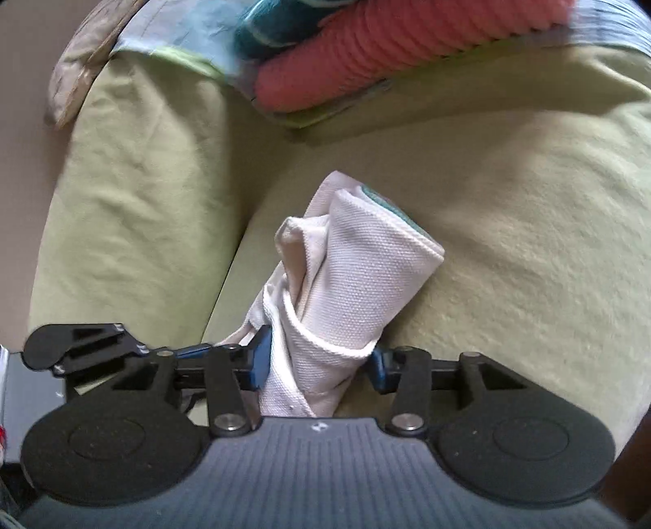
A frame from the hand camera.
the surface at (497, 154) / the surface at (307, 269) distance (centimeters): 11.4
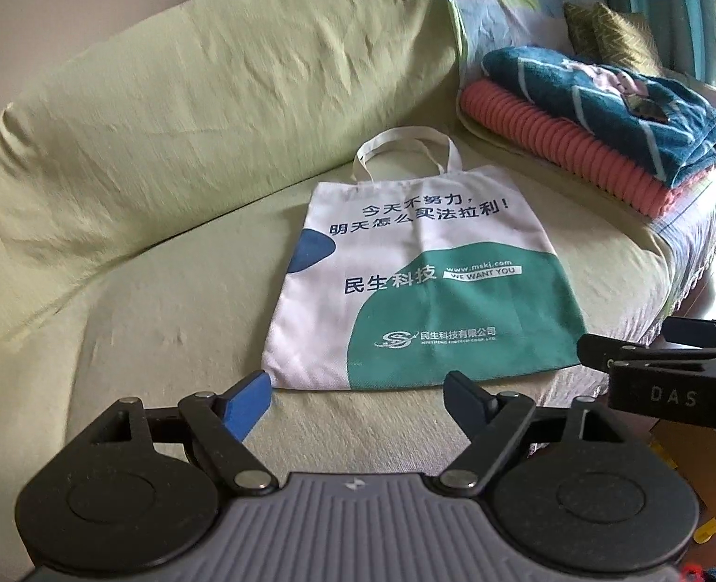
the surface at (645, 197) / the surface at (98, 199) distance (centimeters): 92.0
